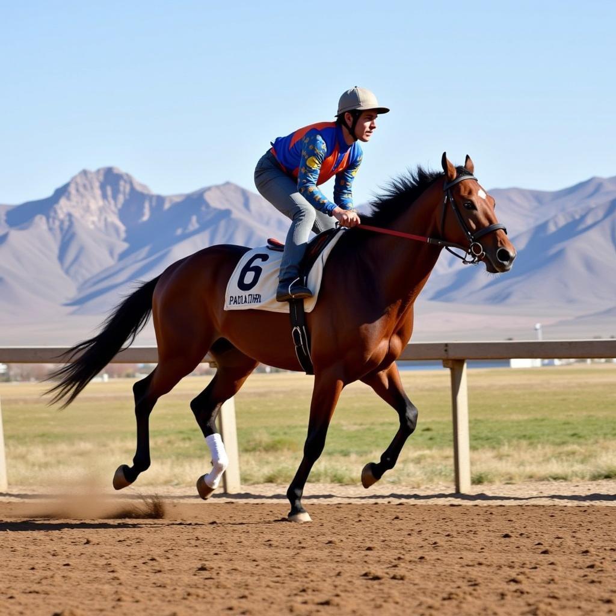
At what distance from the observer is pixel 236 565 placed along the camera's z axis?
33.0ft

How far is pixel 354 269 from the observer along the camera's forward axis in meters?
13.1

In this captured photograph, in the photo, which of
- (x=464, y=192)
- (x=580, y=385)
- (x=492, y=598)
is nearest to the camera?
(x=492, y=598)

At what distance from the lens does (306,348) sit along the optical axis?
13335mm

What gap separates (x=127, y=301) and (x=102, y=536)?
374 cm

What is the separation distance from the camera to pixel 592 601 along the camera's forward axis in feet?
27.0

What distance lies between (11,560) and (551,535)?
308 centimetres

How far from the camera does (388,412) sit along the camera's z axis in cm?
5094

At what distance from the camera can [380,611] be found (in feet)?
26.2

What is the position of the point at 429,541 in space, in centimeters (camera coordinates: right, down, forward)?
(68, 130, 1128)

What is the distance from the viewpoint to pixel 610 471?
676 inches

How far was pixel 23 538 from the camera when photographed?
486 inches

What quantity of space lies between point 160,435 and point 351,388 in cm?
4019

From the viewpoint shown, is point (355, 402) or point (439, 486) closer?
point (439, 486)

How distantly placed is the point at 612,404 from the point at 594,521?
36.5 ft

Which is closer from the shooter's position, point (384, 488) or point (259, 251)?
point (259, 251)

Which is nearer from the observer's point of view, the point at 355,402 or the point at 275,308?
the point at 275,308

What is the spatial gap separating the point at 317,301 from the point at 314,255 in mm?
461

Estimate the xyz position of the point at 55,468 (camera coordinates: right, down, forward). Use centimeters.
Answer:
(-271, 173, 2178)

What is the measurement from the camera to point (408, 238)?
1304 cm

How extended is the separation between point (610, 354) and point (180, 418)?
36.6 meters

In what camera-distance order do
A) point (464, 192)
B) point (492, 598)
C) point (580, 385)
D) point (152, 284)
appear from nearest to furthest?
point (492, 598)
point (464, 192)
point (152, 284)
point (580, 385)

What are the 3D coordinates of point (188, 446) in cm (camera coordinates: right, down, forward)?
(-191, 221, 3250)
